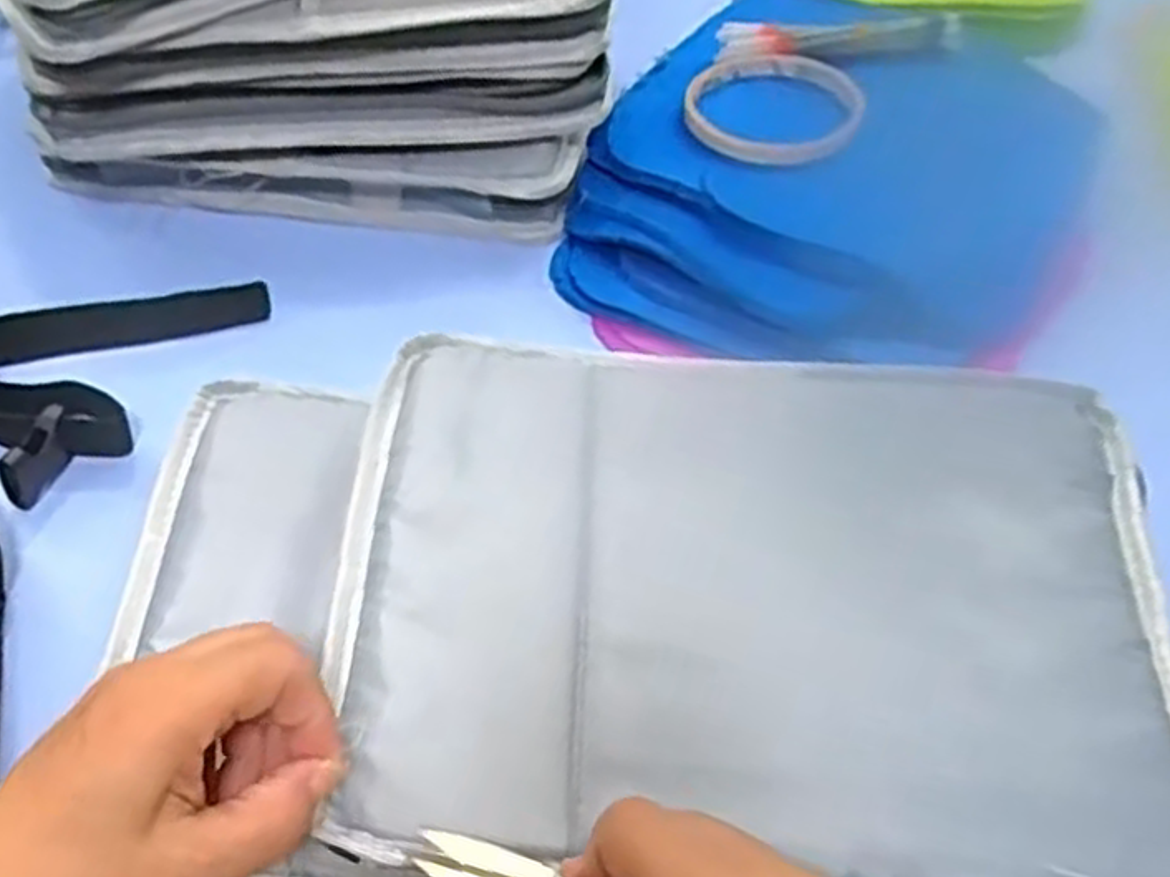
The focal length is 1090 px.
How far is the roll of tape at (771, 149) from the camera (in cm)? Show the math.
Endpoints: (682, 110), (865, 110)
Real size ≈ 9.3 cm
Size in pixels = 865 - 682 = 183 px
Depth = focal length × real size / size in pixels = 1090 × 9.3 / 183 = 55.4 cm
